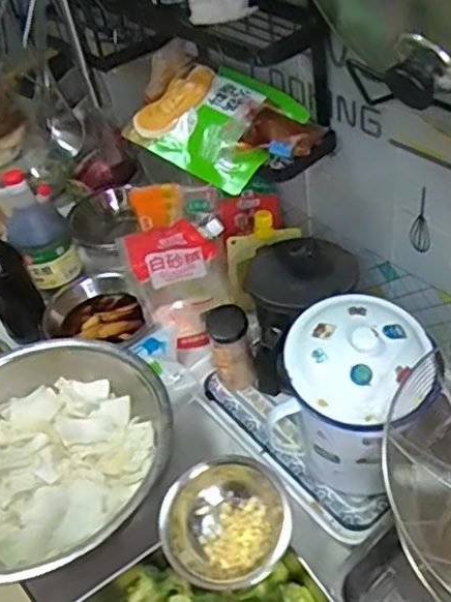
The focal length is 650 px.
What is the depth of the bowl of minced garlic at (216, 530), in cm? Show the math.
Edge pixels: (225, 456), (224, 590)
Actual span ≈ 14.3 cm
Apparent span = √((225 − 224)² + (590 − 456)²) = 134 px
Depth = focal length × actual span / apparent span = 650 × 14.3 / 134 = 69.4 cm
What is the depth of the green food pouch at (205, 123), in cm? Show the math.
Edge pixels: (124, 134), (310, 116)
Actual span ≈ 23.3 cm
Apparent span = √((310 − 124)² + (134 − 116)²) = 187 px
Depth = focal length × actual span / apparent span = 650 × 23.3 / 187 = 81.0 cm
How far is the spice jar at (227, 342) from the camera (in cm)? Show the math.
Edge pixels: (223, 304), (240, 390)
Actual span ≈ 11.8 cm
Apparent span = √((240 − 223)² + (390 − 304)²) = 88 px
Depth = focal length × actual span / apparent span = 650 × 11.8 / 88 = 87.2 cm
